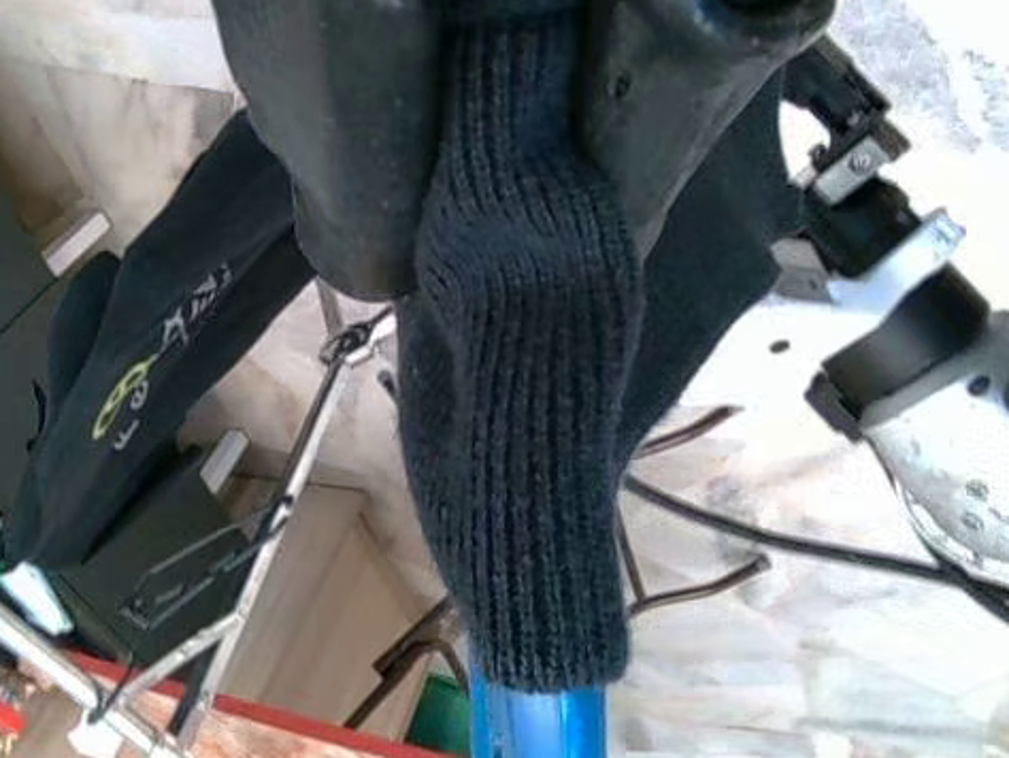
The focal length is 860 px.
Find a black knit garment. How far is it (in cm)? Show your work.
Pixel: (518, 322)
Opposite edges: (418, 251), (633, 251)
Span in pixels = 633 - 418 = 215 px
Actual span ≈ 1.7 cm
Depth = focal length * actual span / span in pixels = 860 * 1.7 / 215 = 6.8 cm
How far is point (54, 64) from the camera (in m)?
1.34
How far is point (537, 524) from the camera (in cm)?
6.5
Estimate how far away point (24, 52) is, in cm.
134.4
